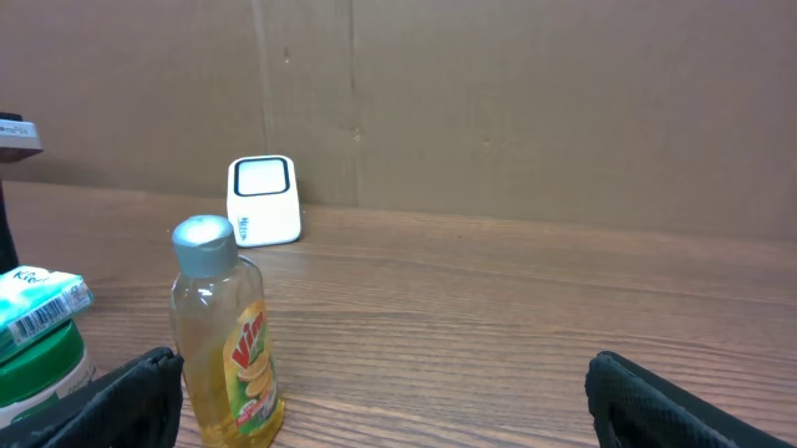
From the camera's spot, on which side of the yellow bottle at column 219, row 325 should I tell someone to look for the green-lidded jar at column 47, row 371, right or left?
left
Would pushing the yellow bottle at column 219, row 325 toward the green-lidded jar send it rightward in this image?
no
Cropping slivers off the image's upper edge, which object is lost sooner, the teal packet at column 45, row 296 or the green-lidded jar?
the teal packet
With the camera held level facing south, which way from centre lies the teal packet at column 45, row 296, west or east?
east
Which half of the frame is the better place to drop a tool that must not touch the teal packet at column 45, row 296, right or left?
right
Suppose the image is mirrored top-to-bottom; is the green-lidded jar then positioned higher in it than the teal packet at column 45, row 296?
yes
